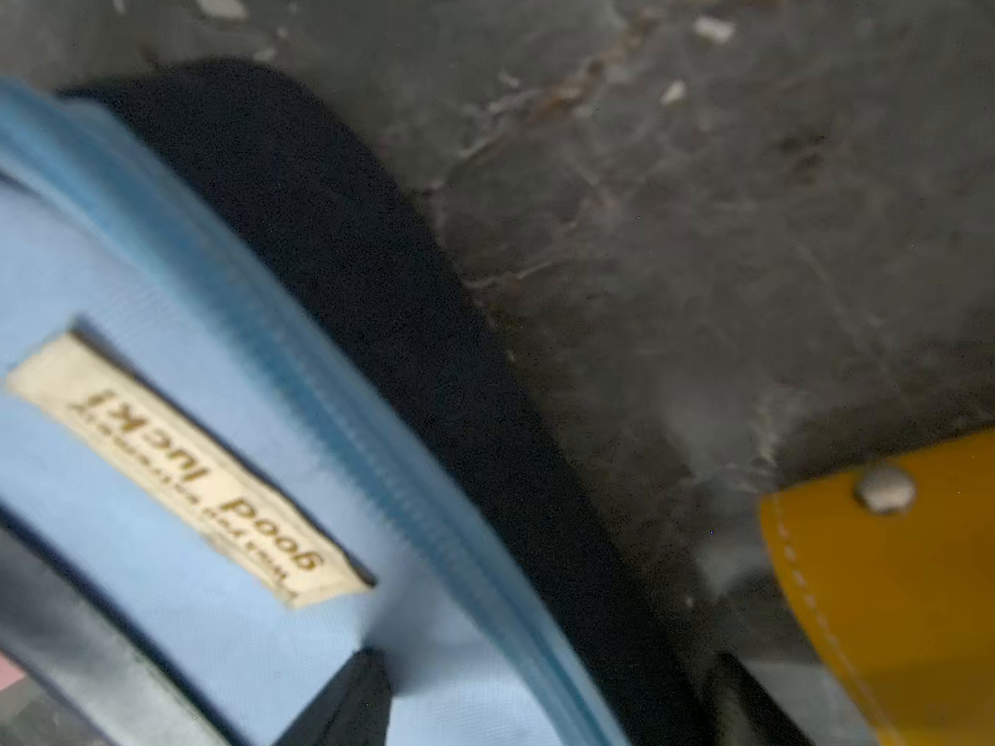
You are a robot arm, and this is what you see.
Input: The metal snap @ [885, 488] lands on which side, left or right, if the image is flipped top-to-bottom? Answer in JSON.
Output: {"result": "right"}
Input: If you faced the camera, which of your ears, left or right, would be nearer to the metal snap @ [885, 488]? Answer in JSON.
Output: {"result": "left"}
